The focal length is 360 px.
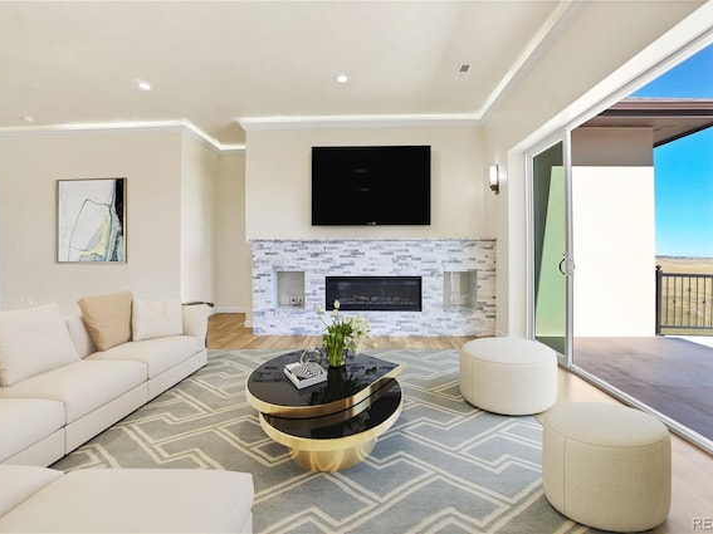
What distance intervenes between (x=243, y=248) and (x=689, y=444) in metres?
6.30

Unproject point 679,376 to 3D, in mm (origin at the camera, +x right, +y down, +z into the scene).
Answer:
(2906, 983, 3123)

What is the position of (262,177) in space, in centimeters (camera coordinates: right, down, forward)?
(-137, -130, 531)

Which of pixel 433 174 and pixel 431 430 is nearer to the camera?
pixel 431 430

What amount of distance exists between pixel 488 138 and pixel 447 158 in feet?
1.98

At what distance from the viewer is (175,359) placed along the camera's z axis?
10.1 feet

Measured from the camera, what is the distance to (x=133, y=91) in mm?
4402

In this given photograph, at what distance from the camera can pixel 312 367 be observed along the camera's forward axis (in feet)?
7.61

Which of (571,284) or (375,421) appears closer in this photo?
(375,421)

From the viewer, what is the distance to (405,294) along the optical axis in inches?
202

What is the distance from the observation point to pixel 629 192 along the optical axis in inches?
191

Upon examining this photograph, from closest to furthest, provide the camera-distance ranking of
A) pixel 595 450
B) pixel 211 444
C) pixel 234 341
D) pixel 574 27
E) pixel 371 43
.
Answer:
1. pixel 595 450
2. pixel 211 444
3. pixel 574 27
4. pixel 371 43
5. pixel 234 341

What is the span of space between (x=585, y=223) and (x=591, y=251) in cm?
41

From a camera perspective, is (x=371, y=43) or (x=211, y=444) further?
(x=371, y=43)

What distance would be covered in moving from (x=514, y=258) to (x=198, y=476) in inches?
158

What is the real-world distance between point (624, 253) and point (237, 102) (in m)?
5.54

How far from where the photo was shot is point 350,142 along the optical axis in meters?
5.20

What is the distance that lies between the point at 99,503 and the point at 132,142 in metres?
5.79

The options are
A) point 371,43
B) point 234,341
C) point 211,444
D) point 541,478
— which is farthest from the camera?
point 234,341

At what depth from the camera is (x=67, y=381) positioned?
2.18m

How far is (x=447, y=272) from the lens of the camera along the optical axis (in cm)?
513

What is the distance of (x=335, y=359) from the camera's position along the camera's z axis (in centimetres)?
240

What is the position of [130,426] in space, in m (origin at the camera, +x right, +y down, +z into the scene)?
(-1.46, 1.03, 2.40)
